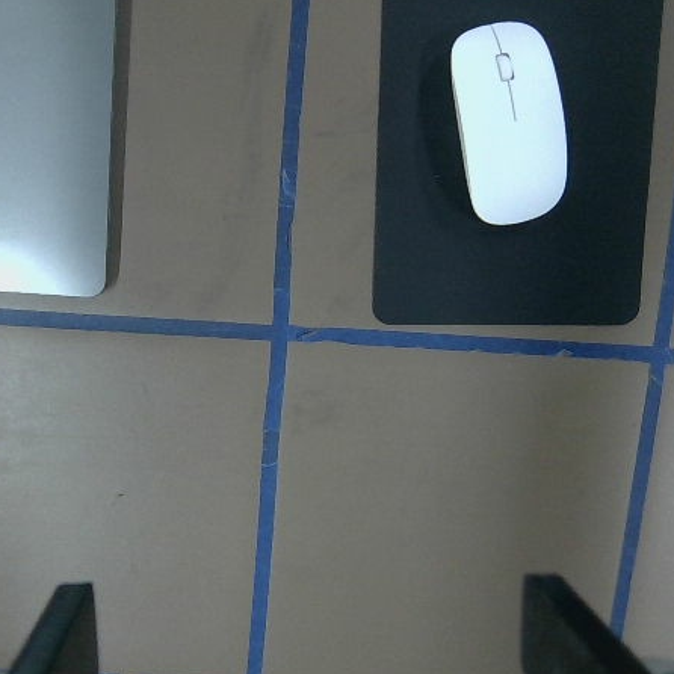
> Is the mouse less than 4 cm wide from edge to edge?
No.
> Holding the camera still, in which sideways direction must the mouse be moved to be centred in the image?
Left.
